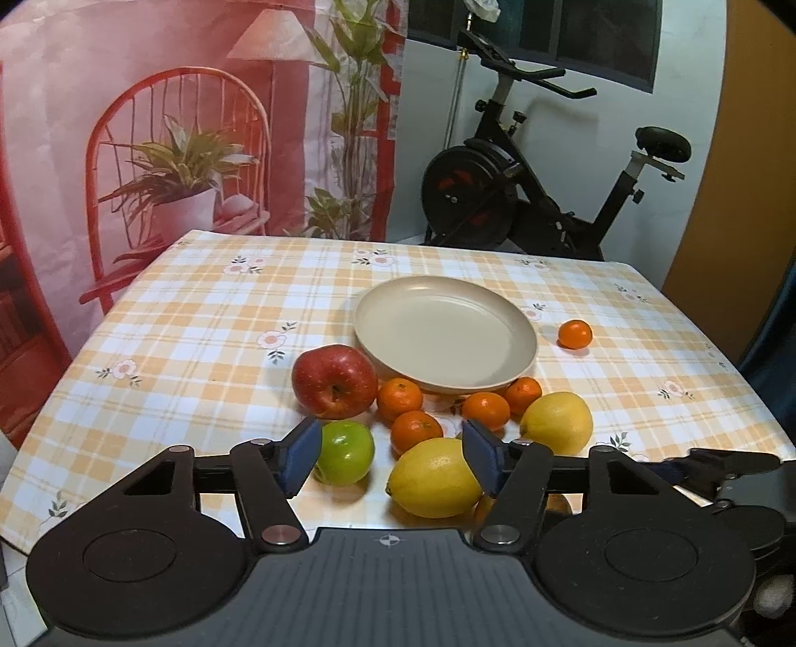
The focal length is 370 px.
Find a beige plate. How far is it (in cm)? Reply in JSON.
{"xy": [438, 324], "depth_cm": 41.7}
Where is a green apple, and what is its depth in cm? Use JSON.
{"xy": [346, 452], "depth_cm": 23.5}
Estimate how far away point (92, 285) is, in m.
0.490
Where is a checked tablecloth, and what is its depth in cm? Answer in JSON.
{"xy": [209, 339], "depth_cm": 36.9}
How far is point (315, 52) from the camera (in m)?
0.651
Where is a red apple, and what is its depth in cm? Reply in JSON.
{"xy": [335, 381], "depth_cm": 27.7}
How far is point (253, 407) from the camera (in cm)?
30.4
